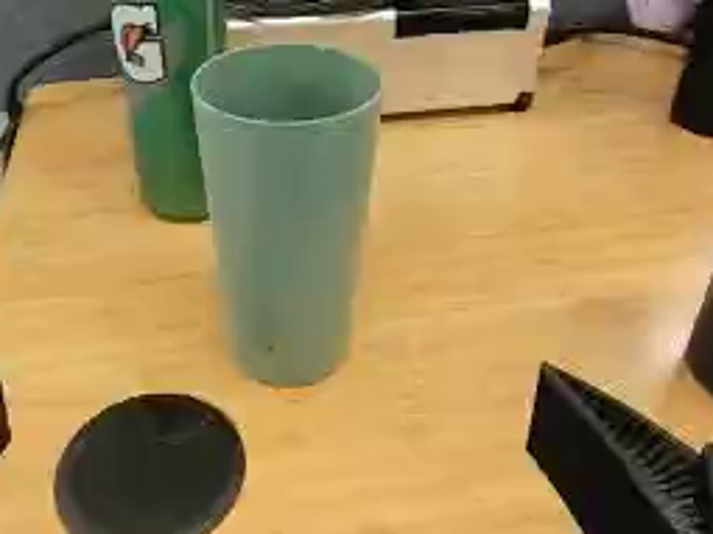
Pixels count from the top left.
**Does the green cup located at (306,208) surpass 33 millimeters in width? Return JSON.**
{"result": true}

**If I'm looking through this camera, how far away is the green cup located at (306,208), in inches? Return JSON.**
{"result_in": 11.6}

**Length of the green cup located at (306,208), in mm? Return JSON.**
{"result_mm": 181}

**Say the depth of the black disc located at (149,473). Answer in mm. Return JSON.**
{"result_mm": 330}

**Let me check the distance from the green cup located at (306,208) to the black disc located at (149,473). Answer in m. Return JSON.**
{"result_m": 0.155}

